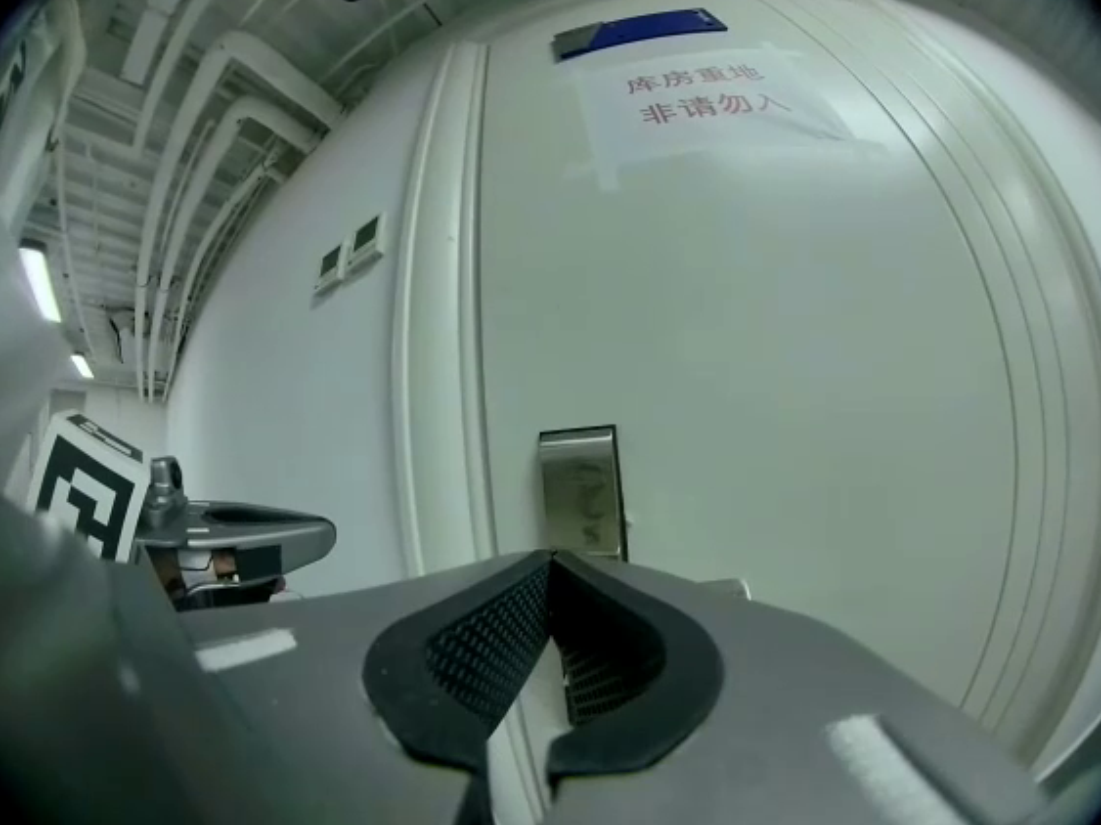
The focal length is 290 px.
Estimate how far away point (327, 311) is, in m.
0.413
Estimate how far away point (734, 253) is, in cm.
20.9
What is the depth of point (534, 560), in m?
0.099
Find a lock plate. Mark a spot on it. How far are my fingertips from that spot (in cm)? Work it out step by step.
Where the fingertips would meet: pixel (541, 555), depth ~ 10.7 cm
Lock plate: pixel (581, 491), depth ~ 23.8 cm
Ahead = object depth - fingertip depth = 23.8 - 10.7 = 13.1 cm
Right of the fingertips ~ 2.6 cm
Down from the fingertips ~ 0.9 cm
Straight-line distance = sqrt(ahead**2 + right**2 + down**2) = sqrt(13.1**2 + 2.6**2 + 0.9**2) = 13.4 cm
